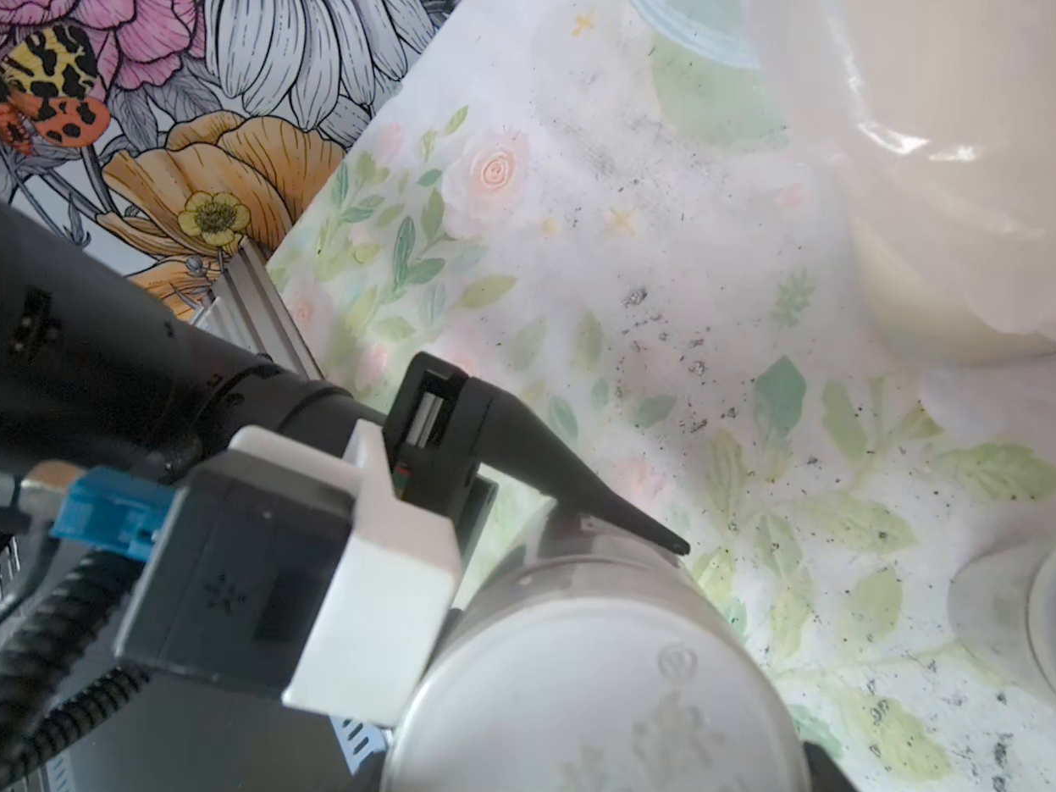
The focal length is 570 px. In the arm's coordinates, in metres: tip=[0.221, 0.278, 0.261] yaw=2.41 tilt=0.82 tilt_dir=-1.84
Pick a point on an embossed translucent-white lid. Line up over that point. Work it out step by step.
Embossed translucent-white lid: at (597, 762)
Spot straight below the gripper: (592, 774)
Offset right in the picture ≈ 0.007 m
Offset up in the picture ≈ 0.005 m
Picture right, in the arm's axes = (cos(yaw), sin(yaw)) = (cos(2.41), sin(2.41)) = (-0.744, 0.668)
Picture up, in the arm's axes = (-sin(yaw), cos(yaw)) = (-0.668, -0.744)
Move = offset right · picture right + offset up · picture up = 0.007 · (-0.744, 0.668) + 0.005 · (-0.668, -0.744) = (-0.009, 0.001) m
New position = tip + move = (0.221, 0.278) + (-0.009, 0.001) = (0.212, 0.279) m
Length of the move = √((-0.009)² + 0.001²) = 0.009 m
Lined up to begin with (within 0.02 m)? 0.009 < 0.02, so yes
